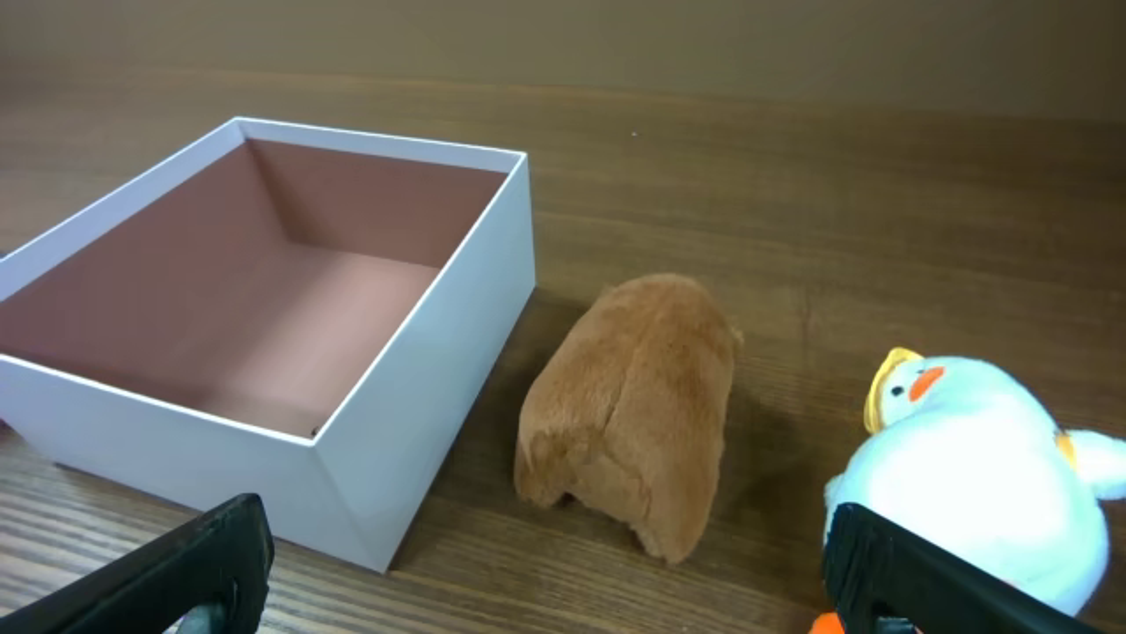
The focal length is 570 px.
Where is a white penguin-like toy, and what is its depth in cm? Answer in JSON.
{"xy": [991, 481], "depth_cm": 17.0}
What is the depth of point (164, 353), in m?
0.318
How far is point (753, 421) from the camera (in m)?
0.282
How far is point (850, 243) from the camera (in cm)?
38.5
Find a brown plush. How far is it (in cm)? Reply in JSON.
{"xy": [623, 414], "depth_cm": 19.5}
